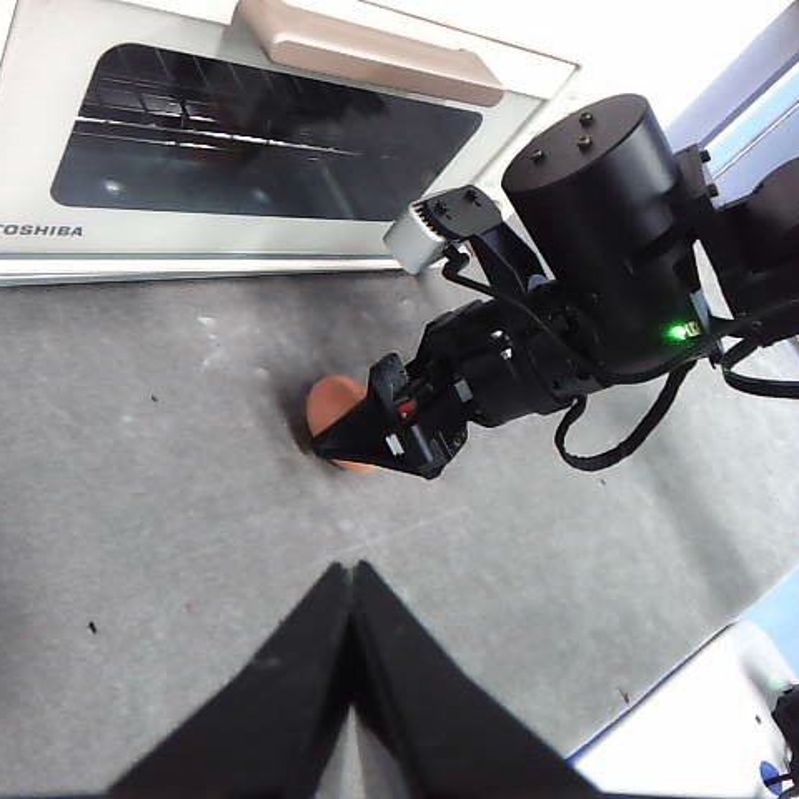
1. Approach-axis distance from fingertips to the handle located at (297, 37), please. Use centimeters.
about 19.4cm
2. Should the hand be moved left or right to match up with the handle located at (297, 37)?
left
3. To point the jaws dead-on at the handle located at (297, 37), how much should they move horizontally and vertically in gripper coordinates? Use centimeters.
2.1cm left, 9.8cm up
